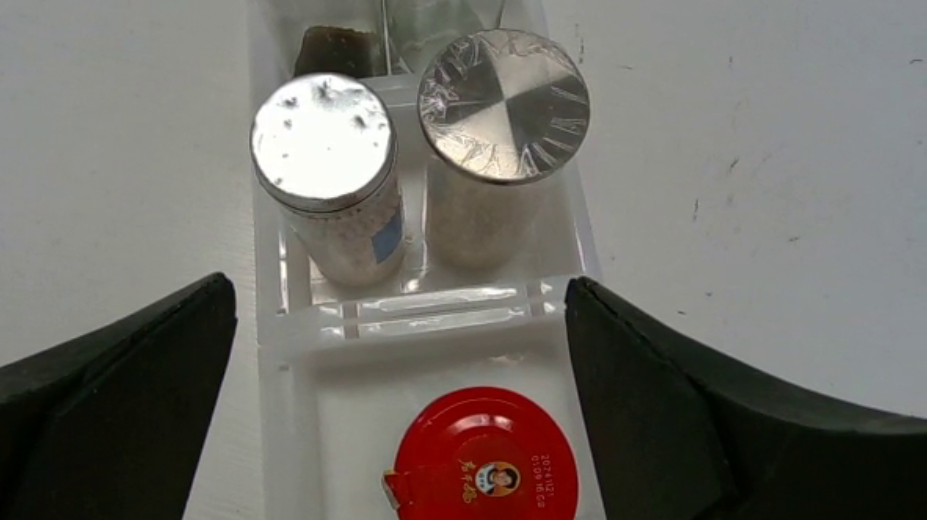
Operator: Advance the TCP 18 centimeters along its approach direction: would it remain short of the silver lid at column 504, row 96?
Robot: no
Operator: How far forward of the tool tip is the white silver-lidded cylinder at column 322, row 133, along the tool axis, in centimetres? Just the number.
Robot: 10.0
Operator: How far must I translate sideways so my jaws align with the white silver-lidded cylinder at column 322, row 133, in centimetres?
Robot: left: 3.5
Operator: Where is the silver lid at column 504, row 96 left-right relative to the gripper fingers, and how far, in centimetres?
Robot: right: 3.7
